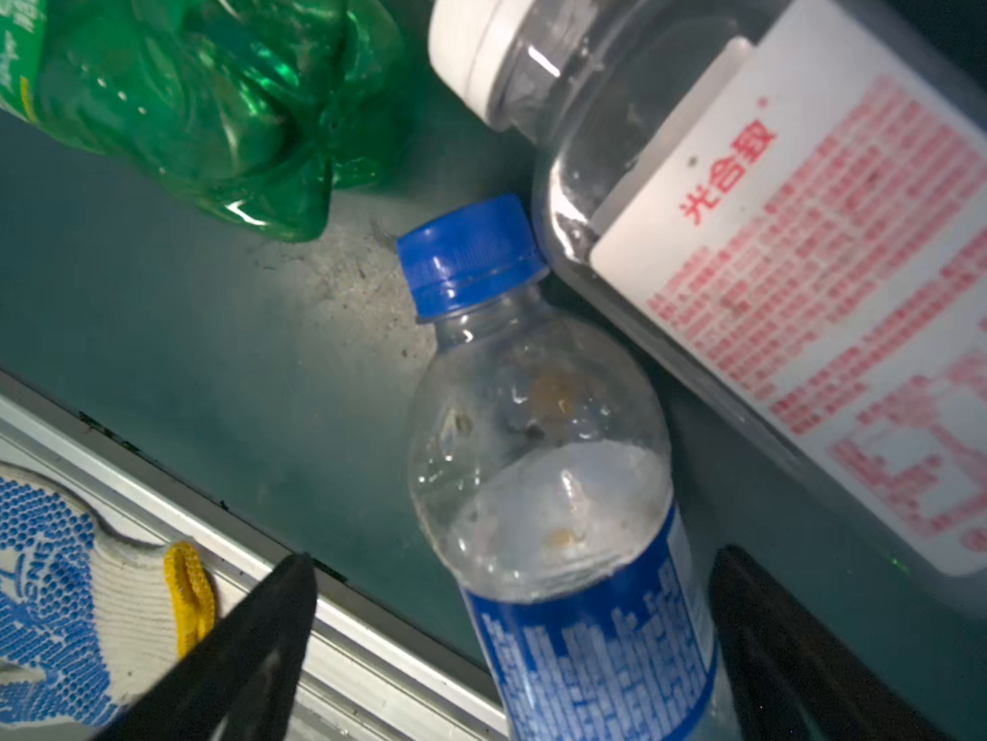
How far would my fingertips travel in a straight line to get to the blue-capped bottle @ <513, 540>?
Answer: 11mm
